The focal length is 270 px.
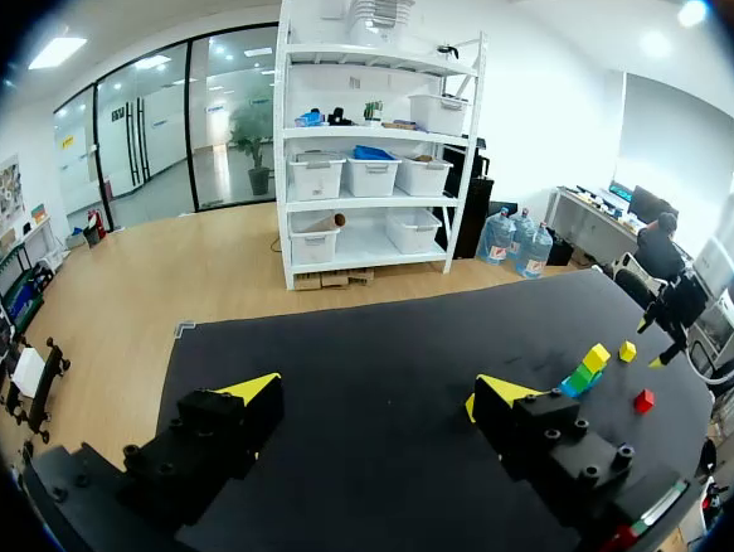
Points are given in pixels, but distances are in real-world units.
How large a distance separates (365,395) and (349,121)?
152.1 cm

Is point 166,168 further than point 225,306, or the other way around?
point 166,168

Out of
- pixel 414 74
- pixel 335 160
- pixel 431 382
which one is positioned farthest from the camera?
pixel 414 74

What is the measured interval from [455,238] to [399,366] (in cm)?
158.2

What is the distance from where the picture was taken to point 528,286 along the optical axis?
21.51 inches

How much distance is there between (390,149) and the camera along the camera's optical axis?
1.719 m

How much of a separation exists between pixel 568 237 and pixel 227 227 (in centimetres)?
396.5

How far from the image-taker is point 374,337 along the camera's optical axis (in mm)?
406

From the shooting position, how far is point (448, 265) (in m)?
1.894

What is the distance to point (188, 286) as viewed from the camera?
1.599m

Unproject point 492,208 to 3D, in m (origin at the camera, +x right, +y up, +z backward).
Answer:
(1.150, 0.626, -2.190)

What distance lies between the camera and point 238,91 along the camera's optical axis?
206.3cm

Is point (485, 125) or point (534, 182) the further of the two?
point (534, 182)

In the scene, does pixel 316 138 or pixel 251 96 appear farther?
pixel 251 96

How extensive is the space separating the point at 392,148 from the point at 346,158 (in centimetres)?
48.2

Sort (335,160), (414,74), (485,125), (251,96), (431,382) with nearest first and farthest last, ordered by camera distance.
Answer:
(431,382) → (335,160) → (414,74) → (485,125) → (251,96)

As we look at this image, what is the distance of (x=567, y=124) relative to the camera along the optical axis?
6.071 feet

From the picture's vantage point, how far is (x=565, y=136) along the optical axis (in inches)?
75.95

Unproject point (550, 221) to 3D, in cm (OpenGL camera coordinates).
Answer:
(204.7, 62.9, -240.9)

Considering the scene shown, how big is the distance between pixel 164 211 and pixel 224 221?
1.053 m

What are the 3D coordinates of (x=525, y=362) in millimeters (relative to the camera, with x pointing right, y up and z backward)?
(260, -142, -364)

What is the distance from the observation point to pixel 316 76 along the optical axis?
4.407 ft

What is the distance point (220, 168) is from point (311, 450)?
10.319ft
